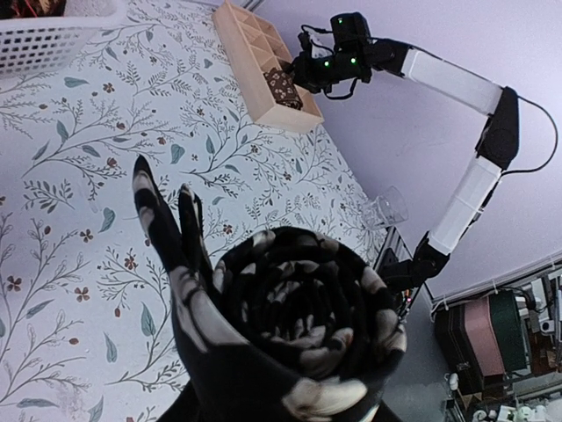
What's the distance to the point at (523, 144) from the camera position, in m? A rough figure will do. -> 0.53 metres
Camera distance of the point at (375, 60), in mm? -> 457 millimetres
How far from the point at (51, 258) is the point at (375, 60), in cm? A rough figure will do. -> 53 centimetres
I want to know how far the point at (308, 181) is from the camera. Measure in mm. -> 550 millimetres
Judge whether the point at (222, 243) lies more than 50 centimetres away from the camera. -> No
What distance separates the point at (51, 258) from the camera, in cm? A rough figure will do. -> 20 centimetres
